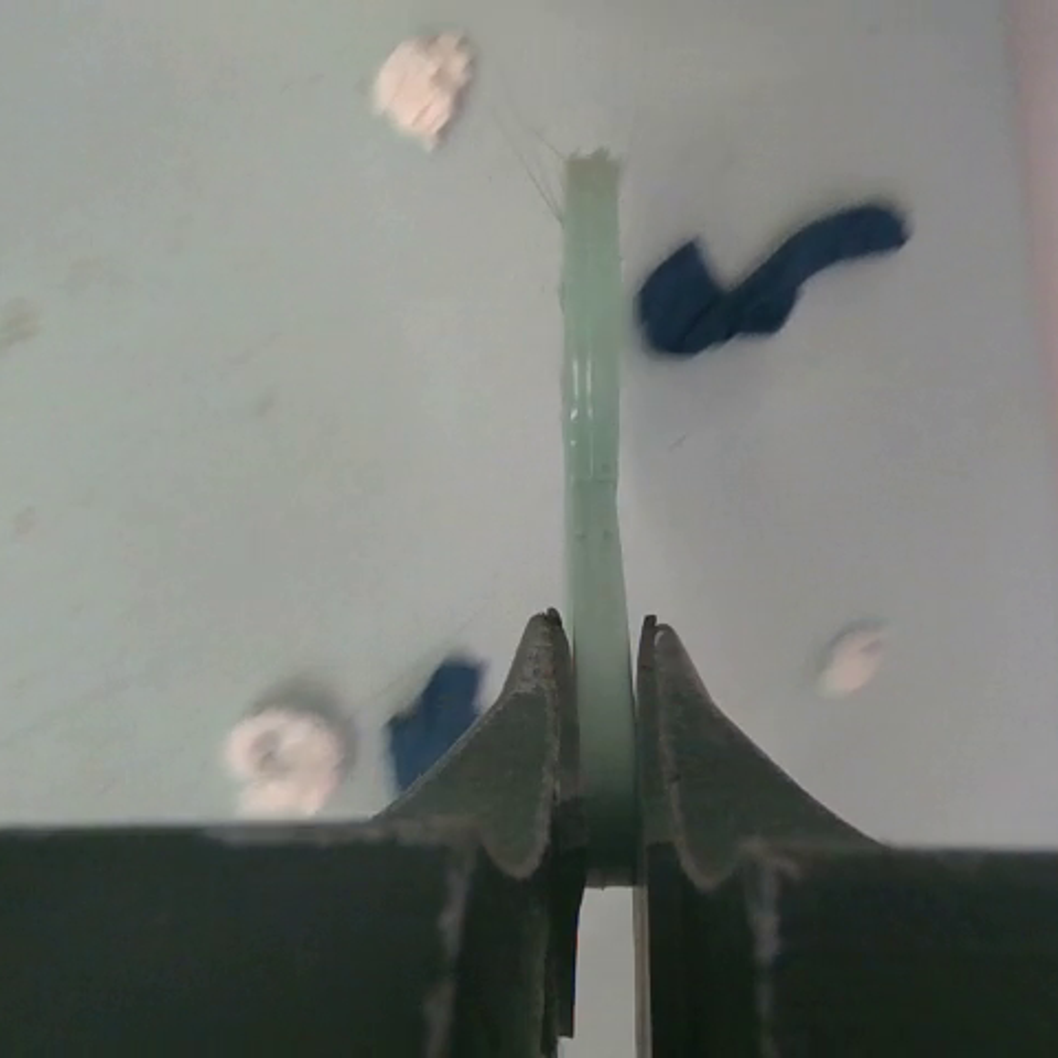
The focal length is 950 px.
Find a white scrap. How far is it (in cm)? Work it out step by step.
Position in the image: (424, 78)
Edge pixels: (388, 59), (457, 99)
Apparent size = sqrt((457 - 388)^2 + (99 - 59)^2) = 80 px
Real size: about 2.4 cm
Depth = focal length * real size / apparent size = 950 * 2.4 / 80 = 28.5 cm
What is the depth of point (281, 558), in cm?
31.8
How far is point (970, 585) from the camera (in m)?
0.522
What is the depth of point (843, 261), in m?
0.408
